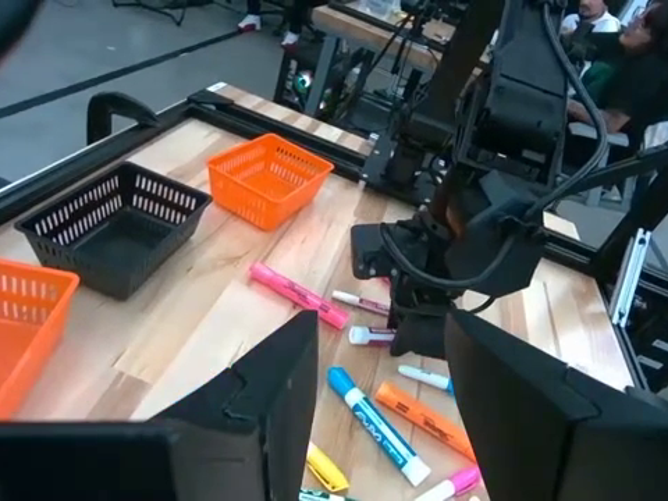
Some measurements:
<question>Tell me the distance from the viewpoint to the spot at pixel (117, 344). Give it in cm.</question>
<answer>38.9 centimeters</answer>
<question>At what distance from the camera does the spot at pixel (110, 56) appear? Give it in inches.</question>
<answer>117.0 inches</answer>
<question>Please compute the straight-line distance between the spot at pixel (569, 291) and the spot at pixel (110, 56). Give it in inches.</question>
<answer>126.7 inches</answer>
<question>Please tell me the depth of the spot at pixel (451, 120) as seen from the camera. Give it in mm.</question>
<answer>633 millimeters</answer>
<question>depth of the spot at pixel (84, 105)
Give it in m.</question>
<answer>2.427 meters</answer>
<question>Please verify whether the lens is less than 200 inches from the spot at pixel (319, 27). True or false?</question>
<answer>true</answer>
